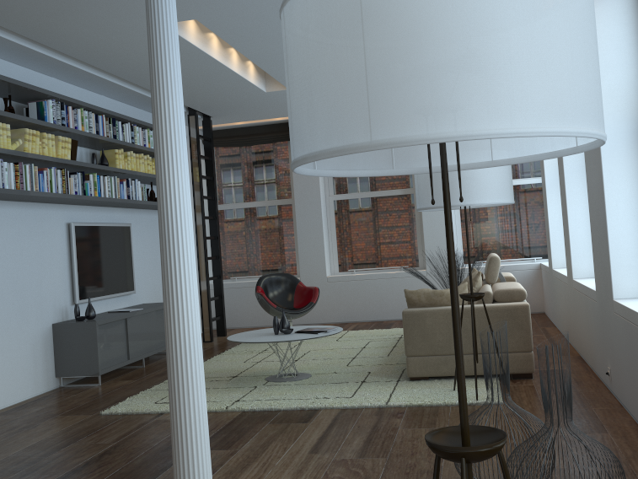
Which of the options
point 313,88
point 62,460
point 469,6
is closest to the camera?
point 469,6

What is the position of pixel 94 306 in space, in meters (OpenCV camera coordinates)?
(-2.35, 0.70, 7.85)

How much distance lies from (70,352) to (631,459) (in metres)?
5.06

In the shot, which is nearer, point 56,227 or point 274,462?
point 274,462

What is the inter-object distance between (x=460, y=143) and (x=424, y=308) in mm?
4168

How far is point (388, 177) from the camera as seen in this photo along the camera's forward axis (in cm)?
1095

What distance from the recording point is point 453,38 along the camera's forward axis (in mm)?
1356

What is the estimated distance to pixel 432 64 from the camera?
1360 mm

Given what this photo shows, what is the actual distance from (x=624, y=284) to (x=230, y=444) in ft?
8.86

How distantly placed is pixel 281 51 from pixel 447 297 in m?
2.78

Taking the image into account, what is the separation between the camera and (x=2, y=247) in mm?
6383

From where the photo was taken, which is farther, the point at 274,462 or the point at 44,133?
the point at 44,133

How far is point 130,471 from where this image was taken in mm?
4168

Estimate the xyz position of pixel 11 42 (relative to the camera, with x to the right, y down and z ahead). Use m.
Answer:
(-2.51, -1.61, 6.07)

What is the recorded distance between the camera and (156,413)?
5.62 m

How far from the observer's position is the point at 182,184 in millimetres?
3727

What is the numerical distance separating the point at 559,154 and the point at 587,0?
0.44 meters

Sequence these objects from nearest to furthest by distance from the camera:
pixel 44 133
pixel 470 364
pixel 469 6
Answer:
pixel 469 6 < pixel 470 364 < pixel 44 133

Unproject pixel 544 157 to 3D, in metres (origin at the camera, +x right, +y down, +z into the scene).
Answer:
(0.57, -0.21, 1.88)

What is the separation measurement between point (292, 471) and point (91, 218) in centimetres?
476

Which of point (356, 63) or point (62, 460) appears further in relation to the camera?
point (62, 460)

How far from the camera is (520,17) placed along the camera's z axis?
54.0 inches

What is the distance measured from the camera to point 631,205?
4.83 m
